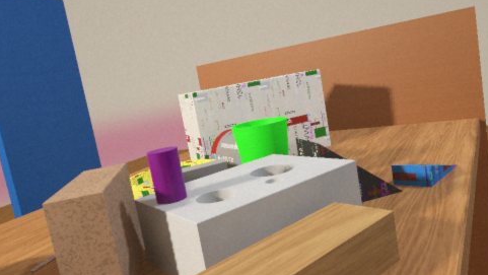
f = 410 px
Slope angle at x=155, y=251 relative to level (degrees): 90 degrees
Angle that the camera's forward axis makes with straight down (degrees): 82 degrees
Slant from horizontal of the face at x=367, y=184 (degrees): 90 degrees
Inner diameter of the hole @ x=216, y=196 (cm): 3.4 centimetres
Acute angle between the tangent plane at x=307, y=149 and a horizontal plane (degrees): 90 degrees
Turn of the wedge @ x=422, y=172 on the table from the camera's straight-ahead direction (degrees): 45 degrees
